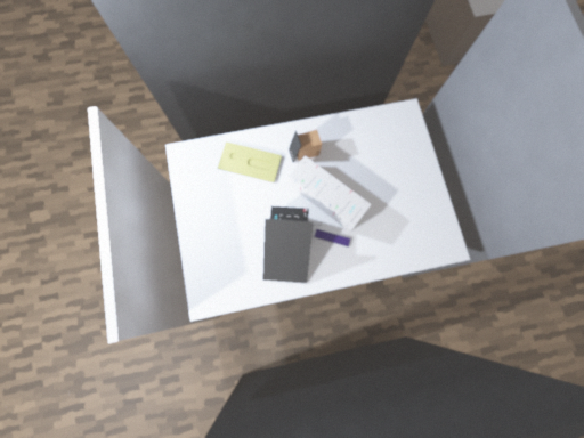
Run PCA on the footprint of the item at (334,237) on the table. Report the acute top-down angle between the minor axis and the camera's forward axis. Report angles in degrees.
~16°

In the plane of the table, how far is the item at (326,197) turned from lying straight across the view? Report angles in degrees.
~38°

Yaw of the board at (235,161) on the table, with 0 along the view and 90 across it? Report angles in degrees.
~80°

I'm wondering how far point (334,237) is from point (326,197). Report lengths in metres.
~0.128 m

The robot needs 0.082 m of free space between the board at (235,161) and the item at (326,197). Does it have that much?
nope

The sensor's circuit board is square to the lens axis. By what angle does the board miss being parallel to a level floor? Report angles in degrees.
~14°

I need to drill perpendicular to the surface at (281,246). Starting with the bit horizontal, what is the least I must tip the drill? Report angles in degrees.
~51°

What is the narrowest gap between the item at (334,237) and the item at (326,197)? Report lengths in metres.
~0.020 m

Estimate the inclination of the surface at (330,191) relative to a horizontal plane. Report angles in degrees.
~0°

